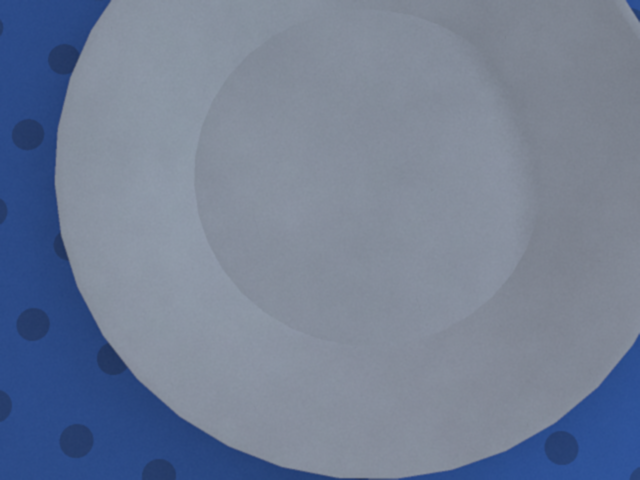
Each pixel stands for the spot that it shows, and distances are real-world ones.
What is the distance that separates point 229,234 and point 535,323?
0.354 ft

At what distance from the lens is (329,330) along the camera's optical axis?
483 millimetres

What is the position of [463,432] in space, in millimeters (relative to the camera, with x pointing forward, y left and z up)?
(463, -46, -62)

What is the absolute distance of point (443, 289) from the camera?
48.6 cm

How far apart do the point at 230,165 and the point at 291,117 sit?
0.089 feet

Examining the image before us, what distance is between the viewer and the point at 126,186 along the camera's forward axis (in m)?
0.48

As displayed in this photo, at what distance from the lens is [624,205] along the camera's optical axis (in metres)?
0.48

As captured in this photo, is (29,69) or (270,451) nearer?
(270,451)

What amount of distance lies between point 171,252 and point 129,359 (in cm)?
4.1

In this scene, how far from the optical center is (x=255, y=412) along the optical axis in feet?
1.53

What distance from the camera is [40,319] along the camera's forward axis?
0.49m

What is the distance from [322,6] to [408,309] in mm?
112

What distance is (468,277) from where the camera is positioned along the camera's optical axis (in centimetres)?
48.7

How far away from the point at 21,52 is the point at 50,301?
9.1 centimetres

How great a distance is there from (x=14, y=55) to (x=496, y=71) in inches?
6.71

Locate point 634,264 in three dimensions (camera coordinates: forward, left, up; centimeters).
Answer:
(47.5, -10.4, -0.8)

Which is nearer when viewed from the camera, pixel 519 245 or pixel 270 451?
pixel 270 451

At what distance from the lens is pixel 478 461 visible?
0.48 meters

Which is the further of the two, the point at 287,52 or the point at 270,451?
the point at 287,52

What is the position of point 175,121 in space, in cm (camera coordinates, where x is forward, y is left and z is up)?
(49.5, 5.0, 4.1)

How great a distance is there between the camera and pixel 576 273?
48.1 centimetres
